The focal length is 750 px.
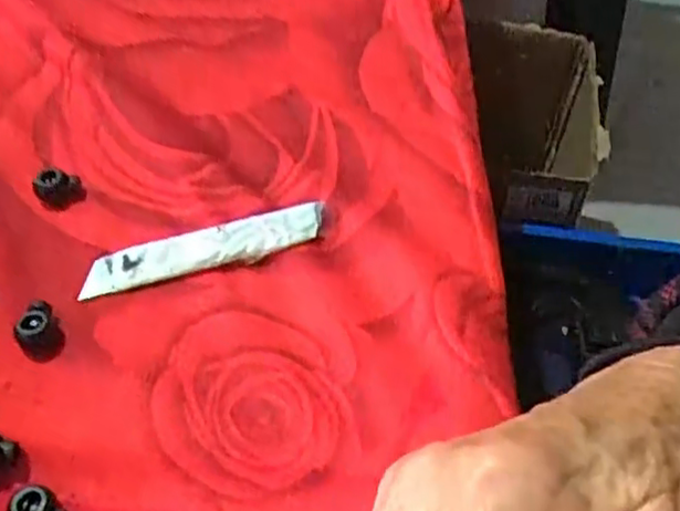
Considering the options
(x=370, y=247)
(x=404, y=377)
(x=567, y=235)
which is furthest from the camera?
(x=567, y=235)

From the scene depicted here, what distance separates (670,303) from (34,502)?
0.759ft

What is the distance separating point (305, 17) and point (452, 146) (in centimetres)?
13.0

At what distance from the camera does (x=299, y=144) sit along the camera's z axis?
35.6 centimetres

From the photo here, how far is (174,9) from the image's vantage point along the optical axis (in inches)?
16.99

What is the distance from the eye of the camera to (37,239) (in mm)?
316

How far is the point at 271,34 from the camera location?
1.349 feet

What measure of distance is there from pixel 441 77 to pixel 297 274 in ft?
0.466

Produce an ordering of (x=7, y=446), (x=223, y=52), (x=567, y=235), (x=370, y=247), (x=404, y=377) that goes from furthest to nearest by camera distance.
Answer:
(x=567, y=235), (x=223, y=52), (x=370, y=247), (x=404, y=377), (x=7, y=446)

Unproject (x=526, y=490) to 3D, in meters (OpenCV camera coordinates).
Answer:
(0.039, 0.049, 0.158)

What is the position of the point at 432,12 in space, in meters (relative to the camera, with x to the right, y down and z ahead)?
(0.052, -0.135, 0.421)

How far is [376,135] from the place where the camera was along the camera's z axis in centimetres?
36.4

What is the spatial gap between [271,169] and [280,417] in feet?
0.411

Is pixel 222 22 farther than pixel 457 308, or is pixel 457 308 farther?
pixel 222 22

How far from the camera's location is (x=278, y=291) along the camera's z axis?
305mm

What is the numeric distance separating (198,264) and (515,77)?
1.973ft

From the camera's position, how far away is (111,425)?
26.9cm

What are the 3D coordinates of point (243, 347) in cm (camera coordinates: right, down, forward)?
(-3.7, 3.5, 28.7)

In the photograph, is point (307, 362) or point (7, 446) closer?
point (7, 446)

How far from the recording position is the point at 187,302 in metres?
0.300

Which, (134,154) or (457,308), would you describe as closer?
(457,308)

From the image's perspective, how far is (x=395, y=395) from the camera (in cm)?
27.9

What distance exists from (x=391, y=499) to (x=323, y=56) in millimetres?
274
